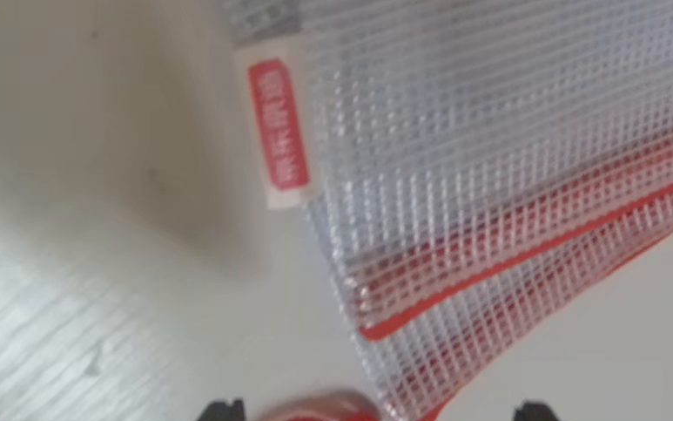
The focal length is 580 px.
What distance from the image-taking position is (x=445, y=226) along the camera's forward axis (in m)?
0.13

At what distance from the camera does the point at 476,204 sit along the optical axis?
134 millimetres

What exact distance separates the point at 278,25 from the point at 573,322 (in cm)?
13.1

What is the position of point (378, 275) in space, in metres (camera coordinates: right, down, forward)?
(0.010, 0.012, 0.131)

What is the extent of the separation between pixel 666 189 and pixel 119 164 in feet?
0.46

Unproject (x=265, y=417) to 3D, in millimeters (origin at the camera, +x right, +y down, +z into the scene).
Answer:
(-15, 42, 143)

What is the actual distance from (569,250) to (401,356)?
0.177 ft

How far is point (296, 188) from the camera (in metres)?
0.11

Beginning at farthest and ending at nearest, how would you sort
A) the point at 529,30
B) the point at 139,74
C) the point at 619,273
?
the point at 619,273 > the point at 529,30 > the point at 139,74

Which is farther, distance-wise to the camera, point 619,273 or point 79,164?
point 619,273

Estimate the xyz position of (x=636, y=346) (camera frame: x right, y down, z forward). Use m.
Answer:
(0.103, 0.042, 0.203)

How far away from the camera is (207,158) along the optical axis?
104 millimetres

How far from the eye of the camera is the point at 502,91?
4.85 inches

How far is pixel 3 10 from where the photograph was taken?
8.1 cm

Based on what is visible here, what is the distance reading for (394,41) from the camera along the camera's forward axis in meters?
0.11

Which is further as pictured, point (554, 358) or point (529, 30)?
point (554, 358)

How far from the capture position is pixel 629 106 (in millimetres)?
140

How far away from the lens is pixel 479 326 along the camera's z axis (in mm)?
160

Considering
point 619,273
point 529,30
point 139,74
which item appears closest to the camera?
point 139,74

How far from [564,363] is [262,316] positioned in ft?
0.35

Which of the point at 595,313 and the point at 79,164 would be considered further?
the point at 595,313

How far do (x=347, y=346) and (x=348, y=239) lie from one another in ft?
0.10

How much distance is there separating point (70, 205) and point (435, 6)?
0.234ft
